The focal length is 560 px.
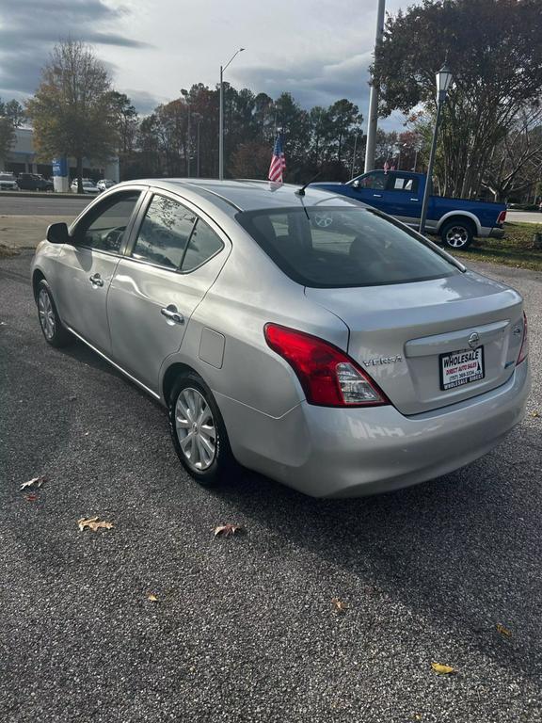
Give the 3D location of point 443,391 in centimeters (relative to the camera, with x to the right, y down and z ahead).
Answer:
(80, 14, 260)

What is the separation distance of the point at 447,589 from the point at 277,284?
1613 millimetres

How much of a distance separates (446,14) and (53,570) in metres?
19.0

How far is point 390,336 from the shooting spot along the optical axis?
2.43 metres

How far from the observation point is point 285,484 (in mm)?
2707

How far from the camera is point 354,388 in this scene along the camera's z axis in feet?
7.87

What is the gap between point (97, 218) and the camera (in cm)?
463

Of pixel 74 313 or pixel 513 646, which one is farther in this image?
pixel 74 313

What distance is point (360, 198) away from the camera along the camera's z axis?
53.3 feet

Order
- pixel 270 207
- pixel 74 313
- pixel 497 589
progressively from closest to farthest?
pixel 497 589
pixel 270 207
pixel 74 313

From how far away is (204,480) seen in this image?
3.22 meters

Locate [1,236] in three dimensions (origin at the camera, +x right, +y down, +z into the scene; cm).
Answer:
(-683, -316, 1423)

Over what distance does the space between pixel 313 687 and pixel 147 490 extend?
5.17 feet

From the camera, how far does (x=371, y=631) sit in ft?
7.56

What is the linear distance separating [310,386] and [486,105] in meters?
19.0

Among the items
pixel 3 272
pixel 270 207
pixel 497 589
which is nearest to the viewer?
pixel 497 589

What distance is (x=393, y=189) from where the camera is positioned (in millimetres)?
16062

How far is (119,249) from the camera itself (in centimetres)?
403

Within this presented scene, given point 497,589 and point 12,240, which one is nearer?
point 497,589

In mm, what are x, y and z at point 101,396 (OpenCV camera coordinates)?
(-1381, 287, 4566)

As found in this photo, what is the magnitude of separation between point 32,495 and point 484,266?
12.3 meters

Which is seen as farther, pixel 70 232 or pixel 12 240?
pixel 12 240

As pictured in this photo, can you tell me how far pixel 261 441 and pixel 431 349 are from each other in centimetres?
90
